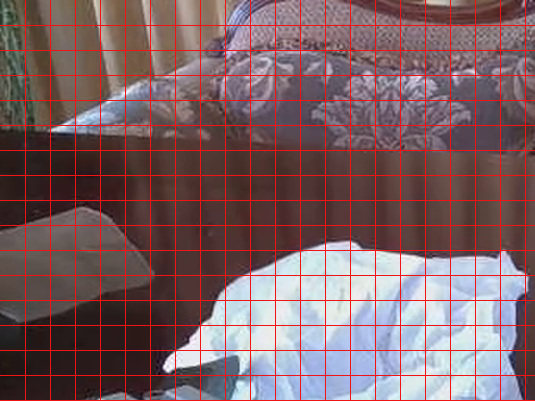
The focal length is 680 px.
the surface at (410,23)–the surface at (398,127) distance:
0.31 m.
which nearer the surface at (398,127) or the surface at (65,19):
The surface at (398,127).
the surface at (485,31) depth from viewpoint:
1.41 m.
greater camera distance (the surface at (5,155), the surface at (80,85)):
The surface at (80,85).
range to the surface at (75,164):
0.48 m.
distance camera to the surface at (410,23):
1.51 m.
